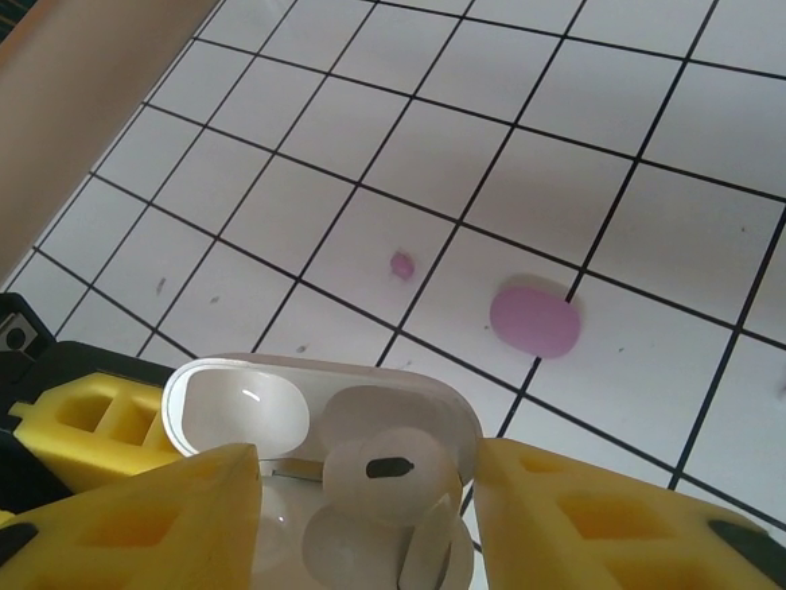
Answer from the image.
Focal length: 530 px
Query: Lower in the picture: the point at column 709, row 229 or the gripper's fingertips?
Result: the gripper's fingertips
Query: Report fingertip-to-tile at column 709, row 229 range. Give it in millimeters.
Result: 371 millimetres
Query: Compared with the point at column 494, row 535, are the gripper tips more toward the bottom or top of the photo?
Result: top
